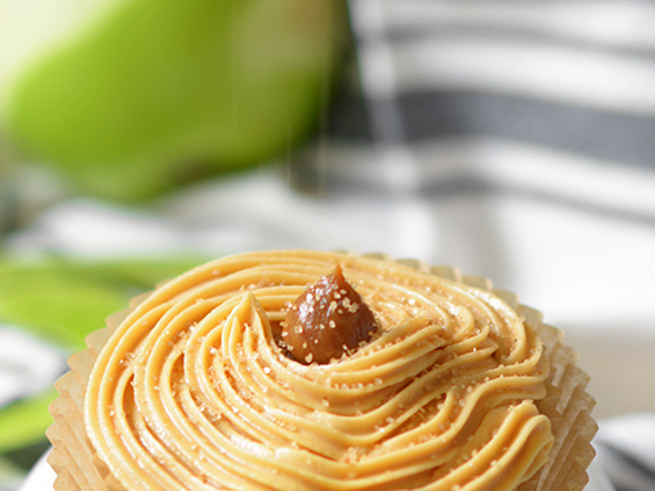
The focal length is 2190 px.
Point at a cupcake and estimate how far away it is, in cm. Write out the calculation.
Position in the image: (323, 457)
Edge pixels: (54, 465), (591, 449)
Size in pixels = sqrt((591 - 54)**2 + (465 - 449)**2) = 537 px
True size ~ 6.7 cm
Distance from the camera = focal length * true size / size in pixels = 2190 * 6.7 / 537 = 27.3 cm
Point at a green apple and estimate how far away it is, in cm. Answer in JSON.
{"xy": [155, 0], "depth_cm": 44.5}
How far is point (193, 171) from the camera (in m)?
0.475
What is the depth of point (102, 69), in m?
0.450
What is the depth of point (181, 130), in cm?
46.3
